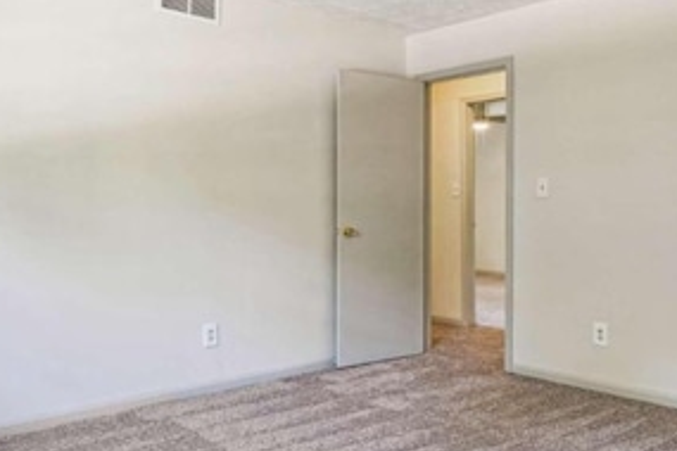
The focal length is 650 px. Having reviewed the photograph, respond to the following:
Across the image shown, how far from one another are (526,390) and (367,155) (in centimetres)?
186

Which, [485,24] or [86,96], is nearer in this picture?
[86,96]

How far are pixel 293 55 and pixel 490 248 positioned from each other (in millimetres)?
5955

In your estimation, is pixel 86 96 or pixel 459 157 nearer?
pixel 86 96

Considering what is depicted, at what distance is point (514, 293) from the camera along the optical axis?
422 centimetres

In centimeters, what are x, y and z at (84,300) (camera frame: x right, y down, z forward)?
(-128, 38, 346)

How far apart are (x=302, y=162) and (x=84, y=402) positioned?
1890 mm

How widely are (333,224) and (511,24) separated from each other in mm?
1780

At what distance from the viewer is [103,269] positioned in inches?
138

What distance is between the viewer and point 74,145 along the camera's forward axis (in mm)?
3389

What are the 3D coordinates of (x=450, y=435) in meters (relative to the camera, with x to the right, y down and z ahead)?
(0.54, 0.99, 3.10)

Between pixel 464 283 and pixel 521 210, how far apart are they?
5.98ft

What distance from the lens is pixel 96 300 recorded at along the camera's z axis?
11.5ft

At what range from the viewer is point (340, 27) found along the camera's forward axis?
4.49m

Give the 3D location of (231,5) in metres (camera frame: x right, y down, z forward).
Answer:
(-0.62, -1.32, 3.95)

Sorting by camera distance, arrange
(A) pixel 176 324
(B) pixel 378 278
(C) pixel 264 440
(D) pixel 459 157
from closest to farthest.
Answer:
(C) pixel 264 440 → (A) pixel 176 324 → (B) pixel 378 278 → (D) pixel 459 157

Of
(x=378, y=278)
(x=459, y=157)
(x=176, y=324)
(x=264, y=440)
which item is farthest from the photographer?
(x=459, y=157)

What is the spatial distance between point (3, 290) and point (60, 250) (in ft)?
1.01

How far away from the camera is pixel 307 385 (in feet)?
13.2

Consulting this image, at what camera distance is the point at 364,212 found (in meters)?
4.52

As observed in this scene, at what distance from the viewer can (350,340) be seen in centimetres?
444

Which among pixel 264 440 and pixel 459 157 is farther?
pixel 459 157

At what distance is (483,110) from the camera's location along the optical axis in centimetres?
787
